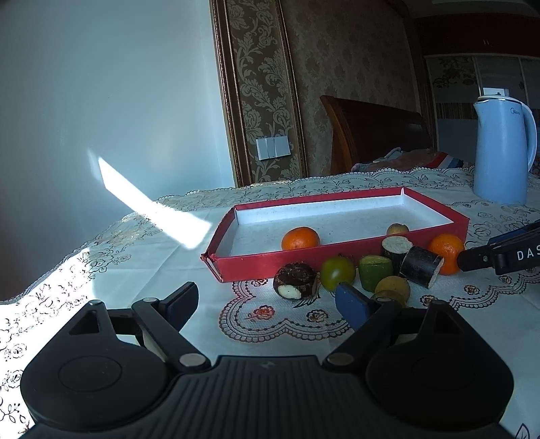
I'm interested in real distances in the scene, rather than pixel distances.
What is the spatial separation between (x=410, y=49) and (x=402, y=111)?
1.09 meters

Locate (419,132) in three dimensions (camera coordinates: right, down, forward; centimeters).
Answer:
(150.7, -91.1, 205.2)

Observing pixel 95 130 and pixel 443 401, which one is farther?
pixel 95 130

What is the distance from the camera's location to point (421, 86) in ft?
7.36

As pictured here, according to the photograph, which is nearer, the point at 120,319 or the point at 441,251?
the point at 120,319

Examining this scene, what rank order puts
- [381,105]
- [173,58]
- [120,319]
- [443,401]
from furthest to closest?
[381,105] > [173,58] > [120,319] > [443,401]

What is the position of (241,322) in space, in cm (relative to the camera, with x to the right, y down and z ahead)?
(-2.1, 8.3, 20.4)

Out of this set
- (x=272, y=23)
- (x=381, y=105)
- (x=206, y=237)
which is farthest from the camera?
(x=381, y=105)

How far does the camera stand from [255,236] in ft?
1.24

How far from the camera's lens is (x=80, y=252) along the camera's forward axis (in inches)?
16.18

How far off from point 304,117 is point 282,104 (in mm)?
200

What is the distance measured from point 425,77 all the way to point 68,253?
3.81 m

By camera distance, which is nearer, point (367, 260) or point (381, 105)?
point (367, 260)

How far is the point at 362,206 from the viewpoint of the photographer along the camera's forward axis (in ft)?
1.38

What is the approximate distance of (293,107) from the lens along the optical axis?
1.08 m

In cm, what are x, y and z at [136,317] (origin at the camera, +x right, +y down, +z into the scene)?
(-4.9, 3.5, 8.2)

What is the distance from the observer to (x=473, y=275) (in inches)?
7.69

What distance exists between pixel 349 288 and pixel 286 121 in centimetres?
107.8

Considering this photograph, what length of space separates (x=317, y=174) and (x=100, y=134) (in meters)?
1.06

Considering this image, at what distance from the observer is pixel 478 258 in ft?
0.54

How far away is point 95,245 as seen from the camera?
17.12 inches

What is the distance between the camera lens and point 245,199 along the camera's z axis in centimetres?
60.9

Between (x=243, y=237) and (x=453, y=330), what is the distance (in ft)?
1.08
